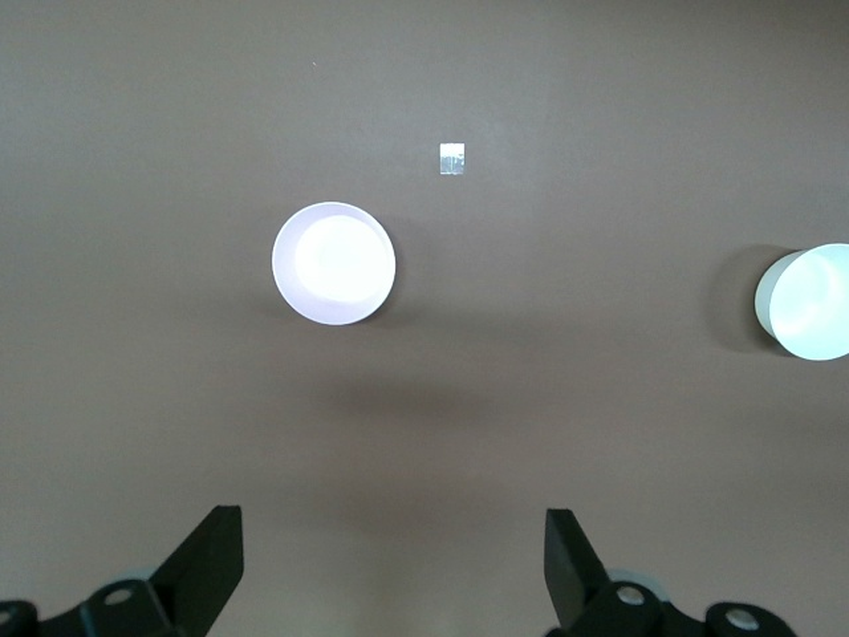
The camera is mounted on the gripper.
Aligning the TCP with the small white square requires a shift to the right.
Getting the TCP in line with the white bowl @ [332, 255] takes 9.1 centimeters to the left and 10.1 centimeters up.
The end-effector-frame vertical offset from the gripper line to the small white square comes out to 20.3 centimeters up.
